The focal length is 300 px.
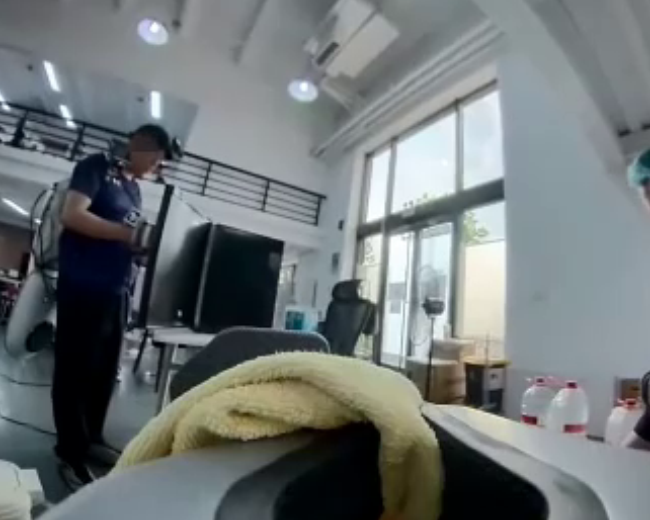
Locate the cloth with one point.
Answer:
(312, 409)

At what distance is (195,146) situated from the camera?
6.047 m

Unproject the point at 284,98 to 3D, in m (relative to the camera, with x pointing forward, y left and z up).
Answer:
(6.902, 1.070, 3.827)

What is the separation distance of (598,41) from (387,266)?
4.435m

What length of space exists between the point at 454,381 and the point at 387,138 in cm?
498.6

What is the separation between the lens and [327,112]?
7.305 meters

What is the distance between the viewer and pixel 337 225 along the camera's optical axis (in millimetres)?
6591

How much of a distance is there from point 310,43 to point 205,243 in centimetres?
490.1

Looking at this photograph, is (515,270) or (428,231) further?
(428,231)

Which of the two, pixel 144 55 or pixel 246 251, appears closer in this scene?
pixel 246 251

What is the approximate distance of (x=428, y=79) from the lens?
4392 mm

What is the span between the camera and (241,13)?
5.116m

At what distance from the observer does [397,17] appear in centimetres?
428.3

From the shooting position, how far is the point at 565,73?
1.270 m

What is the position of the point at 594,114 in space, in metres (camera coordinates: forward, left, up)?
(1.482, -1.810, 1.036)

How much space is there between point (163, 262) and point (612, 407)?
310.2 centimetres

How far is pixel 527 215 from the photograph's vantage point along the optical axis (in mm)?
2768

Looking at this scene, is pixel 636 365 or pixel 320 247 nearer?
pixel 636 365
